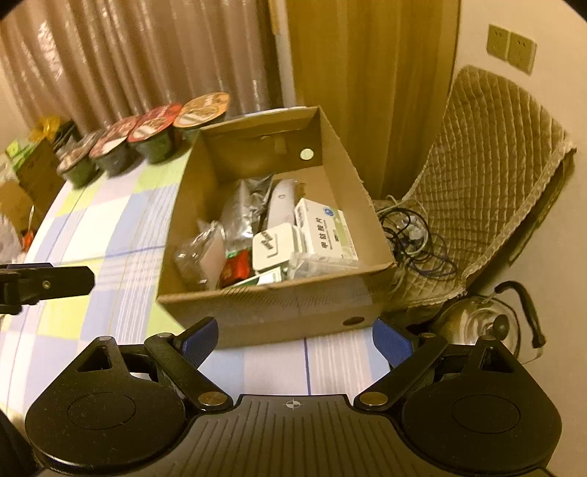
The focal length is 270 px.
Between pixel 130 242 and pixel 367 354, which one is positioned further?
pixel 130 242

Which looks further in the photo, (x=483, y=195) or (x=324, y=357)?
(x=483, y=195)

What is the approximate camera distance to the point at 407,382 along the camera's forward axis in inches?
2.32

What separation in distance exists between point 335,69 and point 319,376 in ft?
2.314

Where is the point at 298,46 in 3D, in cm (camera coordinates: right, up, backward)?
(2.6, 50.4, -54.0)

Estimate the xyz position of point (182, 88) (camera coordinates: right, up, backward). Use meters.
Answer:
(-0.622, 0.933, -1.297)

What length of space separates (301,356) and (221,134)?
366 mm

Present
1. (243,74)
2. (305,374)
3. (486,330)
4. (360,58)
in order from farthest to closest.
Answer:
(243,74)
(360,58)
(486,330)
(305,374)

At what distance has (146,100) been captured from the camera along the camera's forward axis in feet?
4.127

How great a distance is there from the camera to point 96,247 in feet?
1.465

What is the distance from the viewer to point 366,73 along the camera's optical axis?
612 mm

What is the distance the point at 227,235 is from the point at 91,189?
1.705ft

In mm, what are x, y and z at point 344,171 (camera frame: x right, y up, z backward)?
(73, 98, -333)

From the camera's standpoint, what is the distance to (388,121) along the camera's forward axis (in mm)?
741

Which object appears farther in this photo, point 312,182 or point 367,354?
point 312,182

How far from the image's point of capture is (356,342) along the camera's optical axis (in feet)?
0.984

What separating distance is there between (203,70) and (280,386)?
1562 mm

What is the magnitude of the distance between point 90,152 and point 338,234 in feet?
2.311

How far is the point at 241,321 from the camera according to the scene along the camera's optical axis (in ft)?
0.845

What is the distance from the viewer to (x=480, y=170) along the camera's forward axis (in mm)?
534

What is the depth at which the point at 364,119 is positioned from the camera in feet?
2.404

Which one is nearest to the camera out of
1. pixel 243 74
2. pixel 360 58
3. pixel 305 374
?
pixel 305 374

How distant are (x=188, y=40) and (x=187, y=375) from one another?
1.612 metres
